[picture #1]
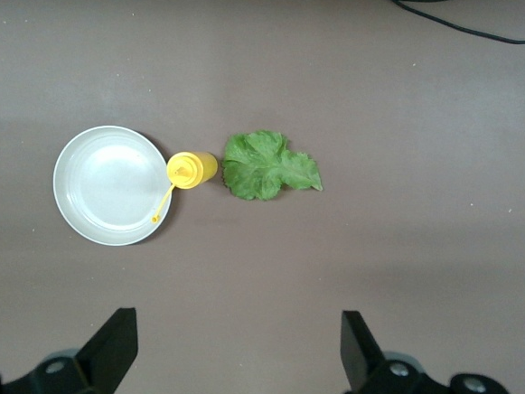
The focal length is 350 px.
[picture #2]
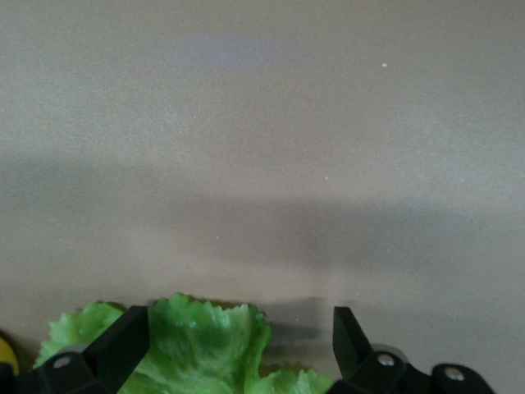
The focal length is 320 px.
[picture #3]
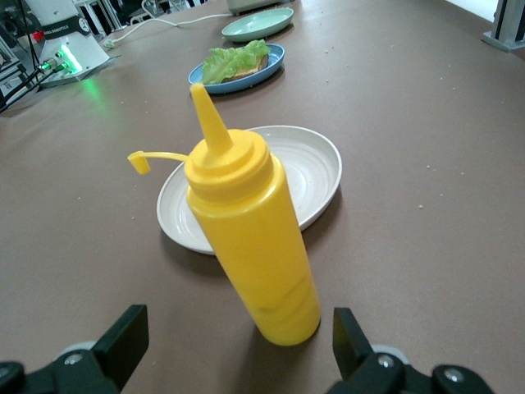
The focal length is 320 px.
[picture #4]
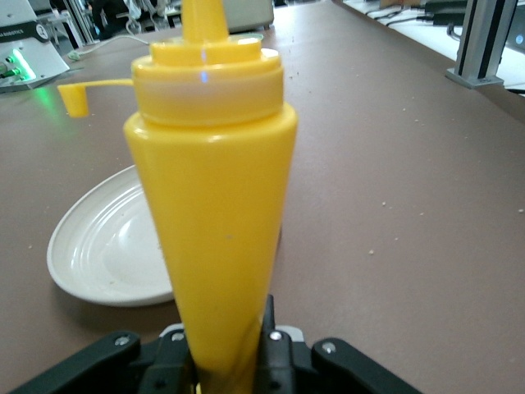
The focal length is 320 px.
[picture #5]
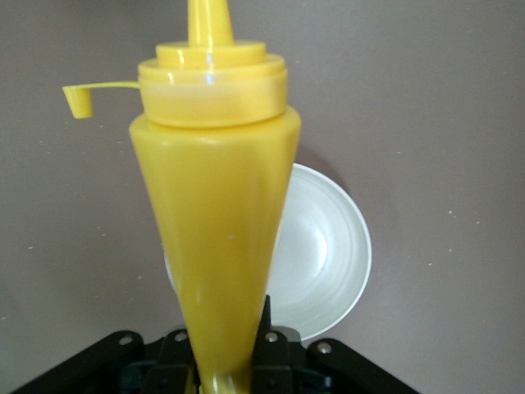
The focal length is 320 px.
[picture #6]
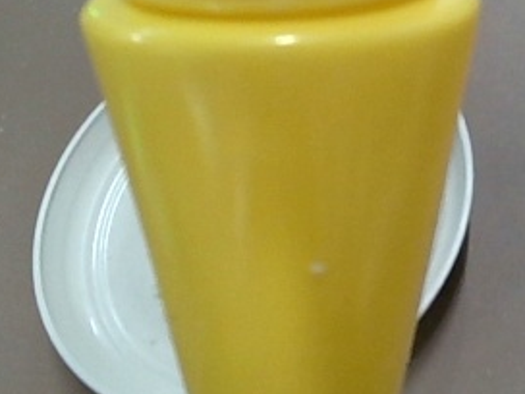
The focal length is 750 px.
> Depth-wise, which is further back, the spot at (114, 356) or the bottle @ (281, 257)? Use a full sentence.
From the camera's viewpoint, the farther of the spot at (114, 356) and the bottle @ (281, 257) is the spot at (114, 356).
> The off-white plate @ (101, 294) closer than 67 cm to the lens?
Yes
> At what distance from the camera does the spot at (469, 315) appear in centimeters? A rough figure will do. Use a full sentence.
From where the picture was taken, the spot at (469, 315) is about 29 cm away.
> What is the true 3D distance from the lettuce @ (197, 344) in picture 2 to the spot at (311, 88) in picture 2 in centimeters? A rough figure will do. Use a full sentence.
The Euclidean distance from the lettuce @ (197, 344) in picture 2 to the spot at (311, 88) in picture 2 measures 12 cm.
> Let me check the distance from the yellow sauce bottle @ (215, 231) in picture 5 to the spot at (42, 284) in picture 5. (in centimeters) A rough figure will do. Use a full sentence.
Taking depth into account, the yellow sauce bottle @ (215, 231) in picture 5 and the spot at (42, 284) in picture 5 are 37 cm apart.
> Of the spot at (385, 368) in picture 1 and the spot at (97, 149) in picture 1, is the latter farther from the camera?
Yes
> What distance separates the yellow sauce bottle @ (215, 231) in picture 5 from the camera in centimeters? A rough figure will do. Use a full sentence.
Measured from the camera, the yellow sauce bottle @ (215, 231) in picture 5 is 8 cm away.
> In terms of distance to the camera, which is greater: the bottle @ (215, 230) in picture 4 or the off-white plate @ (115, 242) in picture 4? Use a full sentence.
Of the bottle @ (215, 230) in picture 4 and the off-white plate @ (115, 242) in picture 4, the more distant from the viewpoint is the off-white plate.
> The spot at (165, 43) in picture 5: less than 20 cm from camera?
No
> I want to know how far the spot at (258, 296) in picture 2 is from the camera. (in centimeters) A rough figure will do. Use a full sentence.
In camera coordinates, the spot at (258, 296) in picture 2 has a depth of 15 cm.
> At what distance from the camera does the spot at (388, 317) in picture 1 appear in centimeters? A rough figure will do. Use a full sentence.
Measured from the camera, the spot at (388, 317) in picture 1 is 60 cm away.
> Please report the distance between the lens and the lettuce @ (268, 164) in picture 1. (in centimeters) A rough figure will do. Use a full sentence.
The camera is separated from the lettuce @ (268, 164) in picture 1 by 56 cm.
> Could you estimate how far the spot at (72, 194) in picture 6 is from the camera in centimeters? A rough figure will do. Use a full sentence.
In camera coordinates, the spot at (72, 194) in picture 6 has a depth of 37 cm.
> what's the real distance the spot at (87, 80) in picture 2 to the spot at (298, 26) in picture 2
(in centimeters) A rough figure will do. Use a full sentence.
In the real scene, the spot at (87, 80) in picture 2 and the spot at (298, 26) in picture 2 are separated by 10 cm, point to point.
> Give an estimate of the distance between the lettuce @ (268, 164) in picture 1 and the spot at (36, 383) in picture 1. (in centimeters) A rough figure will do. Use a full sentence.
The distance separating the lettuce @ (268, 164) in picture 1 and the spot at (36, 383) in picture 1 is roughly 48 cm.
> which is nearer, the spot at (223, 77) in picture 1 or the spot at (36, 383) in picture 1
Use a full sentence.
Depth-wise, of the spot at (223, 77) in picture 1 and the spot at (36, 383) in picture 1, the nearer is the spot at (36, 383) in picture 1.
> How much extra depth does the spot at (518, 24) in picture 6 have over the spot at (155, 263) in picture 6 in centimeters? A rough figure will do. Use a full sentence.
Along the viewing axis, the spot at (518, 24) in picture 6 lies beyond the spot at (155, 263) in picture 6 by 27 cm.
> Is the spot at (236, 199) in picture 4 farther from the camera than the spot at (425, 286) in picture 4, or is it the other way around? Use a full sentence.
Seen from the camera, of the spot at (236, 199) in picture 4 and the spot at (425, 286) in picture 4 the further one is the spot at (425, 286) in picture 4.
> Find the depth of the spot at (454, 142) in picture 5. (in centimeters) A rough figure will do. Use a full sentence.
The spot at (454, 142) in picture 5 is at a depth of 29 cm.
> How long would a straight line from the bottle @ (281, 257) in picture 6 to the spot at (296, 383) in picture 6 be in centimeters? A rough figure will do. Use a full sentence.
Measured point to point, the bottle @ (281, 257) in picture 6 and the spot at (296, 383) in picture 6 are 2 cm apart.
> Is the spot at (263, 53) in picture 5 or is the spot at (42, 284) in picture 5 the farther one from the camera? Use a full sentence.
Of the spot at (263, 53) in picture 5 and the spot at (42, 284) in picture 5, the camera is farther from the spot at (42, 284) in picture 5.
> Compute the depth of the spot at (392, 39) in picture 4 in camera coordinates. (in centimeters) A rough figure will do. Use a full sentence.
The distance between the lens and the spot at (392, 39) in picture 4 is 71 cm.
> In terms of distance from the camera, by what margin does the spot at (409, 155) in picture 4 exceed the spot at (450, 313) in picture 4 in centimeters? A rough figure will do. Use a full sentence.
Relative to the camera, the spot at (409, 155) in picture 4 is deeper than the spot at (450, 313) in picture 4 by 14 cm.
